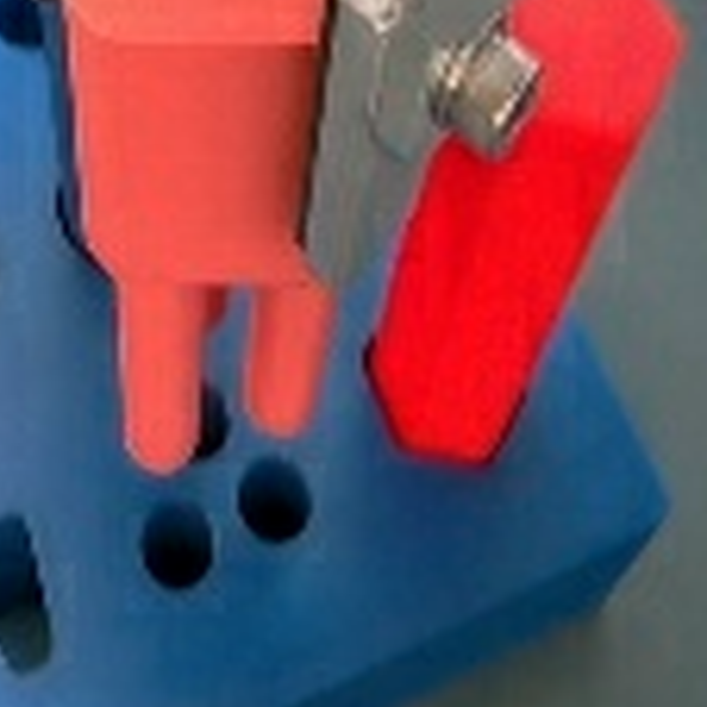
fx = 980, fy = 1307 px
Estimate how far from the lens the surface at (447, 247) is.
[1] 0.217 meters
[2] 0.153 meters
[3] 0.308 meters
1
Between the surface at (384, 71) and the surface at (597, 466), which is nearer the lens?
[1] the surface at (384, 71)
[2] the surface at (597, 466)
1
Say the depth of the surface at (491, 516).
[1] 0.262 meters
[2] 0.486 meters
1
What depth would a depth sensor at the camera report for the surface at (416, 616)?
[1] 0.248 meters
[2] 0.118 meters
1
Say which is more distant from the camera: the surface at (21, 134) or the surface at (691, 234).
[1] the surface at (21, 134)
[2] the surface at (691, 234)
2
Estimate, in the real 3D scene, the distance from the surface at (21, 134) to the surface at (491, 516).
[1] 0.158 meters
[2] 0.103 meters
1
